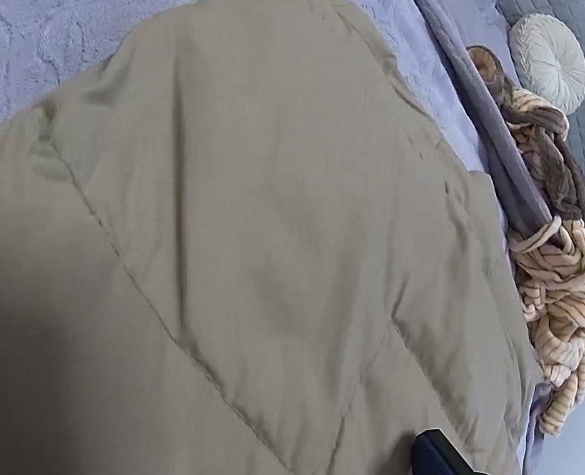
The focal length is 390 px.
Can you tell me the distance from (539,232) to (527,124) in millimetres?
159

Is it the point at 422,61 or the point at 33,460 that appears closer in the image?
the point at 33,460

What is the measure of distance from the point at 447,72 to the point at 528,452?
29.87 inches

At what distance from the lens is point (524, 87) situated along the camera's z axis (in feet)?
3.300

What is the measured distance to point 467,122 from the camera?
0.460m

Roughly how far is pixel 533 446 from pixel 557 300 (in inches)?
14.32

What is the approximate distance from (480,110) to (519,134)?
8.6cm

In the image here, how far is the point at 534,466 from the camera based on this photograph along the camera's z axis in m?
0.636

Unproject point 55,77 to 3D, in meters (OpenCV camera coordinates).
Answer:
(-0.061, -0.047, 0.084)

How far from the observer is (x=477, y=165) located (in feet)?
1.499

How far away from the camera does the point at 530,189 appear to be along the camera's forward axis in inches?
19.23

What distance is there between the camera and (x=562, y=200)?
482 millimetres

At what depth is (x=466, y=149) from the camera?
0.418m

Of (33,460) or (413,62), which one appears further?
(413,62)

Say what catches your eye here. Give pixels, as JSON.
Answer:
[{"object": "large beige quilted garment", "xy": [183, 293]}]

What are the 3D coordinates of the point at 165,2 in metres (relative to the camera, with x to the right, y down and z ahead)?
(-0.040, -0.086, 0.114)

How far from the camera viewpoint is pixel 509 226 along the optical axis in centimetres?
59.1

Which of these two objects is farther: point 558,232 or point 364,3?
point 558,232
